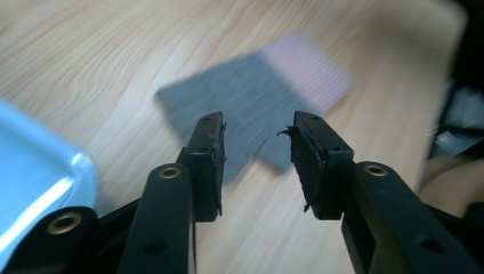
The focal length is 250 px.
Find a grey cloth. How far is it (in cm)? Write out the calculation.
Location: (239, 88)
Edges: (198, 74), (289, 167)
Apparent size = sqrt((289 - 198)^2 + (167 - 74)^2) = 130 px
Actual size: about 12.0 cm
Distance from the camera = focal length * actual size / apparent size = 250 * 12.0 / 130 = 23.1 cm
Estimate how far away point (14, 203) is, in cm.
14.9
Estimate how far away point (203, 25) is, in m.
0.26
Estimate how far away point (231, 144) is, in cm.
21.1
